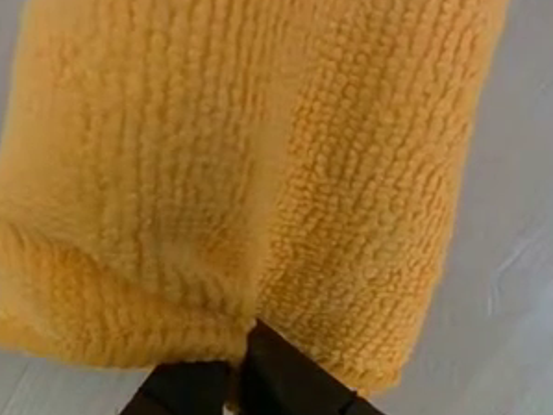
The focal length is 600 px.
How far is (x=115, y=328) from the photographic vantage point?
89 mm

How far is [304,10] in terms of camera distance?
0.095m

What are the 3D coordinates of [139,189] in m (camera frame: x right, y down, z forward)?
(-0.020, -0.003, 0.087)

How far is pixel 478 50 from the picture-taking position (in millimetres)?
105

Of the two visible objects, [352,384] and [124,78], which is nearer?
[124,78]

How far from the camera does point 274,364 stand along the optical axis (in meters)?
0.085

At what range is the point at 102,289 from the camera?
89 mm

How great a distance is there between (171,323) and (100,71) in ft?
0.129

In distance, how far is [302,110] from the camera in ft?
0.327

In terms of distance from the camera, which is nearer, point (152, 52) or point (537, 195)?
point (152, 52)

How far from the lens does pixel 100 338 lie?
8.9 cm

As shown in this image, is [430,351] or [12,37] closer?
[12,37]

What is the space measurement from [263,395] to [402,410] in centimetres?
4.6

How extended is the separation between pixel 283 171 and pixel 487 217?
0.039 meters

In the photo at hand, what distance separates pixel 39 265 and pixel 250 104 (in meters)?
0.040

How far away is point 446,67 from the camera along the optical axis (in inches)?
4.05

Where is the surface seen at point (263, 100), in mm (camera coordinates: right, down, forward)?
(-2, -16, 93)

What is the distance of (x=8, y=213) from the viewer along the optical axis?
8.6 cm

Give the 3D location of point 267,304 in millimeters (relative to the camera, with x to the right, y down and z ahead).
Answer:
(-2, 17, 103)
